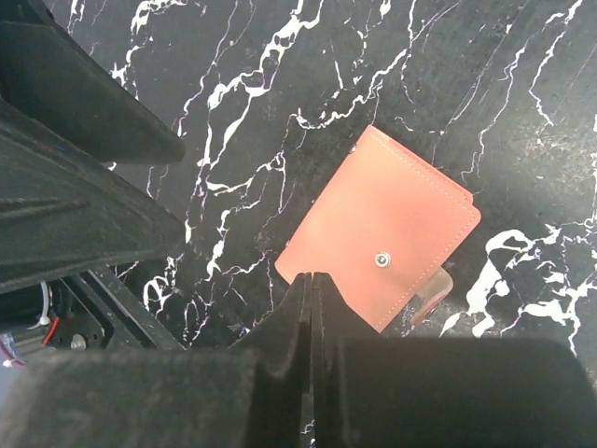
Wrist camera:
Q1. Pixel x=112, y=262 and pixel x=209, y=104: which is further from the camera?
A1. pixel x=209, y=104

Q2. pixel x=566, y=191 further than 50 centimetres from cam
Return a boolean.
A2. False

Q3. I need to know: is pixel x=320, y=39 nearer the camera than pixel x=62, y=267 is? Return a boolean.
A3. False

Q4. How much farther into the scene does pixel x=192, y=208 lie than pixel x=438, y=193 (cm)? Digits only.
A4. 11

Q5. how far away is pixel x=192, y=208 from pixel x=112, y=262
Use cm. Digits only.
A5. 18

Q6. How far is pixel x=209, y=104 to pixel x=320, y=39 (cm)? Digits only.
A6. 10

